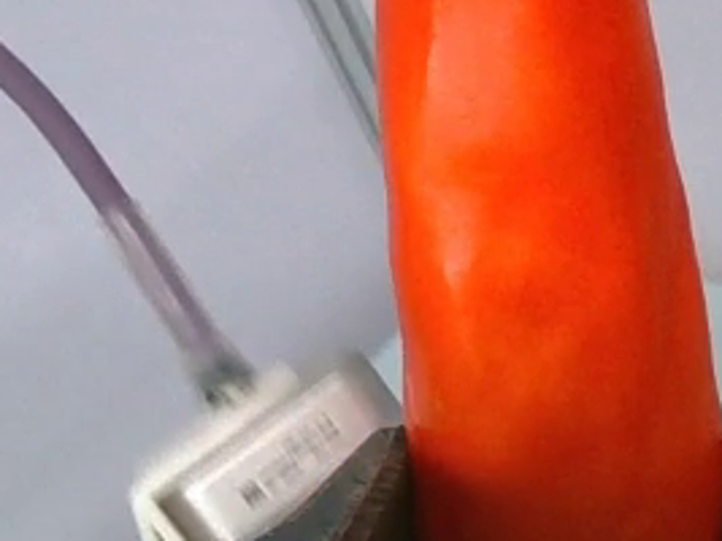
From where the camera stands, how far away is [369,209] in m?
0.994

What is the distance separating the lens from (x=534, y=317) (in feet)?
0.392

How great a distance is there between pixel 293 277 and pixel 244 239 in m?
0.055

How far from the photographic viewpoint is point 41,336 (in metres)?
0.825

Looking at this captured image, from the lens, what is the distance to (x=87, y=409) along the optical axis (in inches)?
33.43

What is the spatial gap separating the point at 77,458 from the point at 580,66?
2.533ft

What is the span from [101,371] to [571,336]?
2.501 feet

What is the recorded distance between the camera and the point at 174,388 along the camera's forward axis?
892mm

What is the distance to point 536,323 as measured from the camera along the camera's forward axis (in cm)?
12.0

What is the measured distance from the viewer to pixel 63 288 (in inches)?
32.72

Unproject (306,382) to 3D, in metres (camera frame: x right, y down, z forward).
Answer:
(-0.009, 0.020, 0.214)

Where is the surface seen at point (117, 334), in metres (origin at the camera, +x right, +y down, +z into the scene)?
(-0.165, 0.045, 0.858)

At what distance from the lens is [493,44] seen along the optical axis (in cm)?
12.0

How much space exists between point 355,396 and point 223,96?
706 millimetres

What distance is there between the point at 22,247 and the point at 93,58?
0.135 metres

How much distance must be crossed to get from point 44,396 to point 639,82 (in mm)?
751

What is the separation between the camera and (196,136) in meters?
0.885

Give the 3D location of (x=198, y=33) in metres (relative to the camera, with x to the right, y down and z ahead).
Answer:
(-0.111, -0.169, 0.881)
